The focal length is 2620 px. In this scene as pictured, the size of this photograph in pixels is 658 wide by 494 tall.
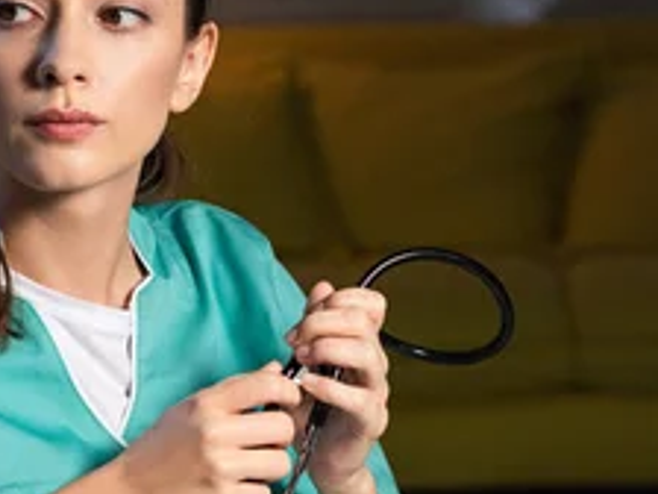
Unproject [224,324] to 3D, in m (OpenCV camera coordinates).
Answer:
(-0.07, 0.05, 1.81)

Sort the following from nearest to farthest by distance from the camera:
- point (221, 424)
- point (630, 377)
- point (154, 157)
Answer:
point (221, 424) < point (154, 157) < point (630, 377)

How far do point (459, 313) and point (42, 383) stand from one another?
2424 millimetres

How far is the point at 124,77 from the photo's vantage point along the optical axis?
1670 mm

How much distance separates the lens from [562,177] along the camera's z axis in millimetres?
4629

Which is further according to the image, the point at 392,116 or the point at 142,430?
the point at 392,116

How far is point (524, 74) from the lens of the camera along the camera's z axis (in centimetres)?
458

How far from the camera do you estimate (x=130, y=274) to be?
180cm

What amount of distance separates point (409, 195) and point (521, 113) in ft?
0.81

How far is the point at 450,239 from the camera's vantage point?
180 inches

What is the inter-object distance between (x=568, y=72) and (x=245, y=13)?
2.60ft

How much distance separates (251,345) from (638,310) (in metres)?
2.36

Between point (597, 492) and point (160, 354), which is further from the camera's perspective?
point (597, 492)

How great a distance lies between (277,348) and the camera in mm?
1829

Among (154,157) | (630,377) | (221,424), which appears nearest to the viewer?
(221,424)

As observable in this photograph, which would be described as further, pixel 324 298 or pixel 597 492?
pixel 597 492

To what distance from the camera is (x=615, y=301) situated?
13.5 ft

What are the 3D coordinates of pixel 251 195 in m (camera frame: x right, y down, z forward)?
(-0.13, -0.09, 4.50)

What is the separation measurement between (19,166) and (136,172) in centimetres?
11

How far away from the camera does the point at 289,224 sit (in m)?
4.52

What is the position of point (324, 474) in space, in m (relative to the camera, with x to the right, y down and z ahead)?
(0.00, 0.15, 1.69)

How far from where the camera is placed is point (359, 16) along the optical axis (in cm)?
521

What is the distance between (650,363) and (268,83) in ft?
2.89
